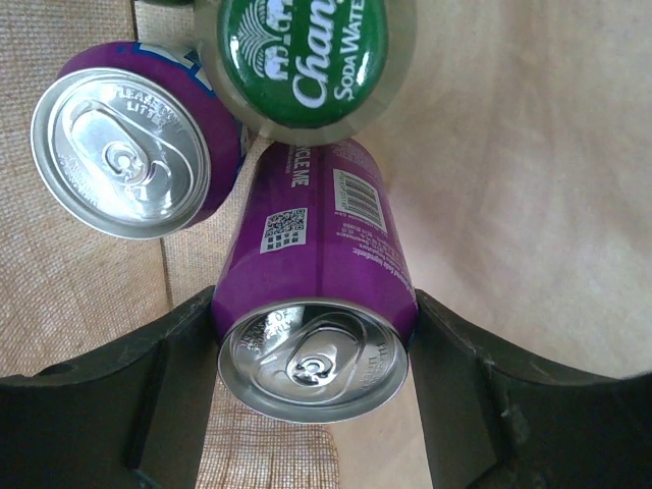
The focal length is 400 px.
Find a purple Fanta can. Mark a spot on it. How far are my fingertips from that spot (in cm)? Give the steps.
Where the fingertips would meet: at (314, 297), depth ≈ 14.9 cm
Purple Fanta can: at (316, 303), depth ≈ 10.0 cm
Ahead = object depth − fingertip depth = 10.0 − 14.9 = -4.9 cm
Right of the fingertips ≈ 0.1 cm
Down from the fingertips ≈ -0.4 cm
Distance = √(ahead² + right² + down²) = √((-4.9)² + 0.1² + (-0.4)²) = 4.9 cm
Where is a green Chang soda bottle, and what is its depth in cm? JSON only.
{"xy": [307, 70], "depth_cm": 6.0}
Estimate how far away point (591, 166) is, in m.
0.087
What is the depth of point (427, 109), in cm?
15.1
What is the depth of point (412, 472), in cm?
14.8
